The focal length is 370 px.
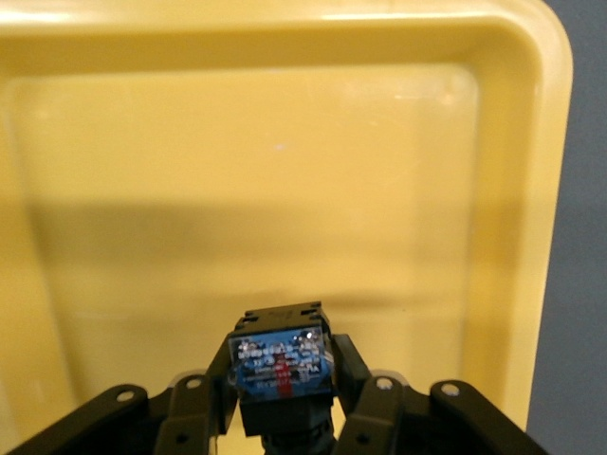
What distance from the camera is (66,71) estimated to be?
0.156m

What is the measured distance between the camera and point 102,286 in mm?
185

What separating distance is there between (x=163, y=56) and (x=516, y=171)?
0.160 metres

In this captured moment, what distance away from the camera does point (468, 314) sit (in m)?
0.199

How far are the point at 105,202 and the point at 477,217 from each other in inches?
7.21

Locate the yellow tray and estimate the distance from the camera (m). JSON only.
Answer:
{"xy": [285, 170], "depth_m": 0.176}

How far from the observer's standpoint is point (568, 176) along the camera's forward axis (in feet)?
0.618

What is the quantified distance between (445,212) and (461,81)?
0.063m

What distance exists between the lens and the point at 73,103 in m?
0.162

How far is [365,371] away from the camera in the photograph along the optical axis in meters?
0.127

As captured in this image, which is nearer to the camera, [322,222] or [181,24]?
[181,24]

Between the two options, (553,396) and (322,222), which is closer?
(322,222)

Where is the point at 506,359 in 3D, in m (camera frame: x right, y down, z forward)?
(0.100, 0.065, 0.181)

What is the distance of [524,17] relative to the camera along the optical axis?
14.1 cm

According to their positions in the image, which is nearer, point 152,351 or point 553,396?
point 152,351

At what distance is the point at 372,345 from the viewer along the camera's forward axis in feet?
0.666

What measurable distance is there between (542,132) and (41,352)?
0.832 feet

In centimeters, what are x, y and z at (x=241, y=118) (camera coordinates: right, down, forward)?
(-3.0, -5.1, 16.9)

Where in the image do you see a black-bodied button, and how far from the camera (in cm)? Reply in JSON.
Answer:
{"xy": [283, 365], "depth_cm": 12.3}
